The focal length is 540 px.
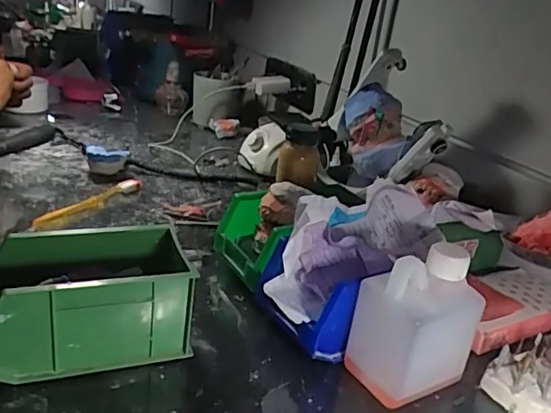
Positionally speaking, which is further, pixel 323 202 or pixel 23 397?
pixel 323 202

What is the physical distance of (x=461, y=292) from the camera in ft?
1.473

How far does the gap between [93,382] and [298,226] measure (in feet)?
0.711

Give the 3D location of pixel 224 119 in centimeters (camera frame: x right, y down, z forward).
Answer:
(-10.5, -17.9, 110.4)

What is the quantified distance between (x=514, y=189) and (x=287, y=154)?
27.7 centimetres

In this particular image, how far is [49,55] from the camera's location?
1850 millimetres

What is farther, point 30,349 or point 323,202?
point 323,202

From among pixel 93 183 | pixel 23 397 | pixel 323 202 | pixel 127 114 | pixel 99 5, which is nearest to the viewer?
pixel 23 397

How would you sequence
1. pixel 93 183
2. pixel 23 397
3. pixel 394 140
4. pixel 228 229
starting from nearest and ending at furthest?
1. pixel 23 397
2. pixel 228 229
3. pixel 394 140
4. pixel 93 183

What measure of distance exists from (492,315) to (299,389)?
0.207 m

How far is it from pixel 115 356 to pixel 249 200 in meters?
0.227

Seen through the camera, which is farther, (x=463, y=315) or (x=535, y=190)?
(x=535, y=190)

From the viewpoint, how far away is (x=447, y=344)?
0.445m

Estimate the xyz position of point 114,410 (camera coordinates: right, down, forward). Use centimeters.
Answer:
(-12.5, 15.8, 41.5)

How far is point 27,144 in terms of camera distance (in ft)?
3.017

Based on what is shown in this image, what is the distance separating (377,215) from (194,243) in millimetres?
238

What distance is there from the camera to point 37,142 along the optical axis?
3.068 ft

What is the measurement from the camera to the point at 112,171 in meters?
0.835

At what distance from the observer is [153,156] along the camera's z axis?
3.125 feet

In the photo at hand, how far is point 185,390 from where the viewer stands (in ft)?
1.449

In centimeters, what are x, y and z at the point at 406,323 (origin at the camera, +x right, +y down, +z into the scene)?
(10.2, 9.1, 41.8)

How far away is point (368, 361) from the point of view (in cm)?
45.3

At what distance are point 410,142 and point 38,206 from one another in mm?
497
